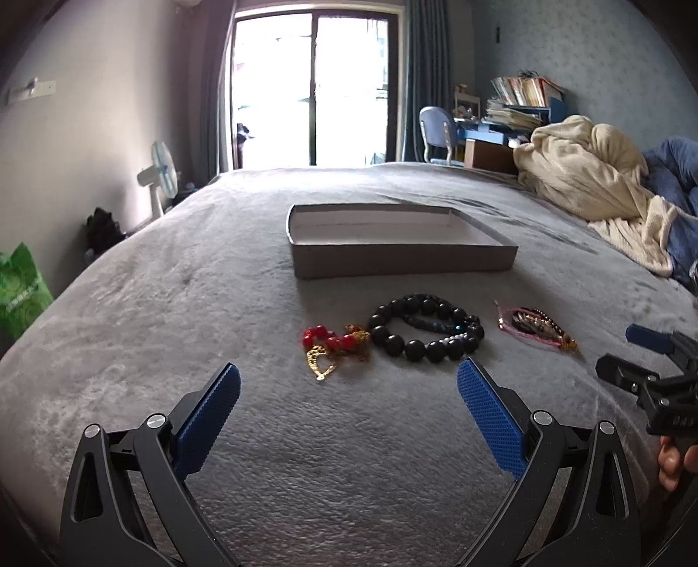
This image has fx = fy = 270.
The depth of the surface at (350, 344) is 17.6 cm.
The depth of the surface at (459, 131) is 175.8 cm.
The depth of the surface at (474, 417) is 8.9 cm.
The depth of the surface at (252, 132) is 251.8 cm.
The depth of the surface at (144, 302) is 21.9 cm.
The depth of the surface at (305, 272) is 26.8 cm.
